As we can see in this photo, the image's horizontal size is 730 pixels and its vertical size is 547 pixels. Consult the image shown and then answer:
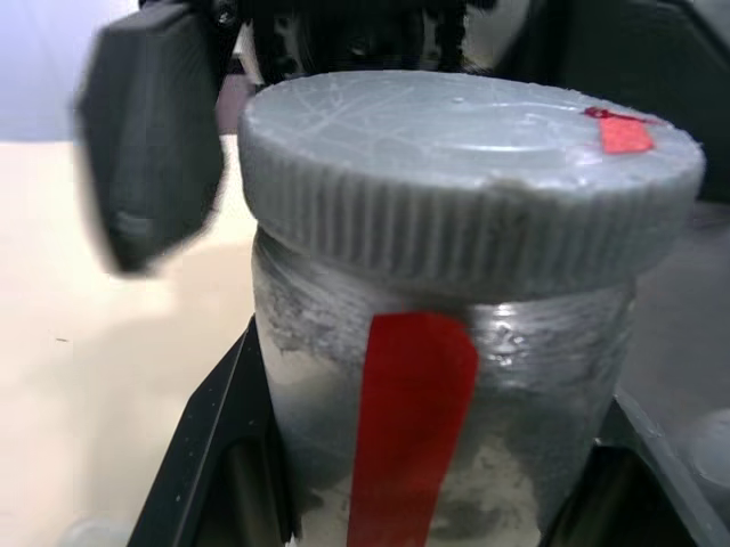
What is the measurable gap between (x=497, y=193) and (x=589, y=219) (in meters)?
0.011

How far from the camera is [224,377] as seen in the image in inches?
2.65

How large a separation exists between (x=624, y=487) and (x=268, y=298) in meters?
0.053

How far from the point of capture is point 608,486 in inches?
2.38

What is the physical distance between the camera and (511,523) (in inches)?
2.38

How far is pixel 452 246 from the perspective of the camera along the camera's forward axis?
0.049m

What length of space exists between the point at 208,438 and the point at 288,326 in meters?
0.019

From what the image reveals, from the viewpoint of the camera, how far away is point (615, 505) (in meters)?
0.060

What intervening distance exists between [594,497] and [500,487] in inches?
0.62

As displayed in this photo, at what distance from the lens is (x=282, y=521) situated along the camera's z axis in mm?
66

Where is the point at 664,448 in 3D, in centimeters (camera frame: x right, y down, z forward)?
(4.1, 2.4, 6.0)

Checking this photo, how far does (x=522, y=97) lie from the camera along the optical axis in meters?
0.065

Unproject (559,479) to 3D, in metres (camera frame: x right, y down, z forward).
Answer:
(0.026, 0.028, 0.060)

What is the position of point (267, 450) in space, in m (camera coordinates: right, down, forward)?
(-0.013, 0.024, 0.060)

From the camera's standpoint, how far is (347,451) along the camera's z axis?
5.6 centimetres

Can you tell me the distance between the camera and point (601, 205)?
0.048 meters

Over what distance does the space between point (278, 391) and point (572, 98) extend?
0.197ft

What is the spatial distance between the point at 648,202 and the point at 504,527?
0.149ft
